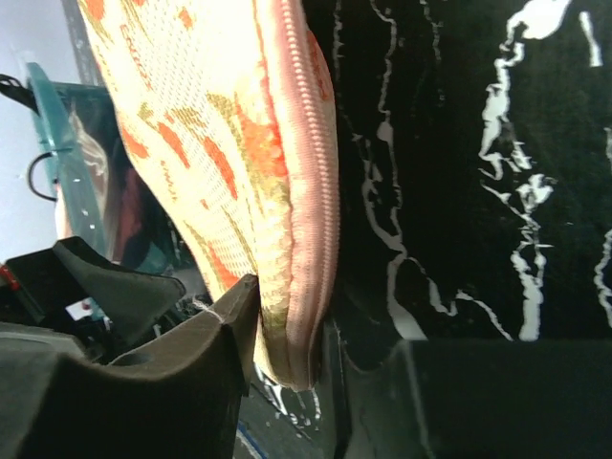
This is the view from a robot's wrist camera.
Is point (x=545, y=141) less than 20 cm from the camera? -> Yes.
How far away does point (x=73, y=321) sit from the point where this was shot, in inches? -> Roughly 12.2 in.
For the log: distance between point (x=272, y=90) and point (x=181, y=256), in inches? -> Roughly 12.9 in.
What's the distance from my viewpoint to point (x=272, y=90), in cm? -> Roughly 10.0 cm.
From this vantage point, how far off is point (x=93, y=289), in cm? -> Roughly 32.1 cm.
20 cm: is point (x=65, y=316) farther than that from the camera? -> Yes.
